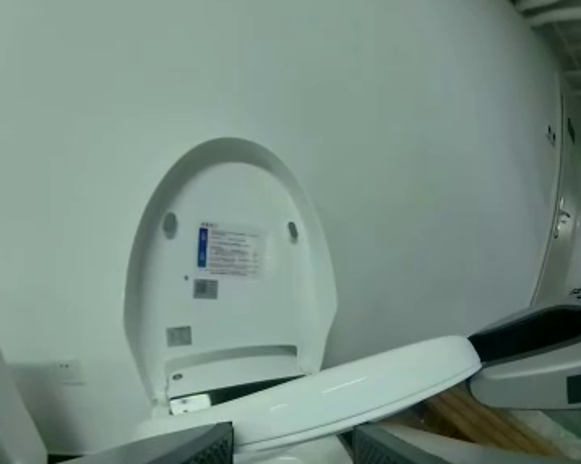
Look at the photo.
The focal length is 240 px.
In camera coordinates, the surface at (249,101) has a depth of 0.601 m.
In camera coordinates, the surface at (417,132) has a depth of 0.788 m.
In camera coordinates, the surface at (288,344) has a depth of 0.529 m.
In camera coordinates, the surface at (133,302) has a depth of 0.377 m.
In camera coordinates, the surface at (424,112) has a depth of 0.794 m.
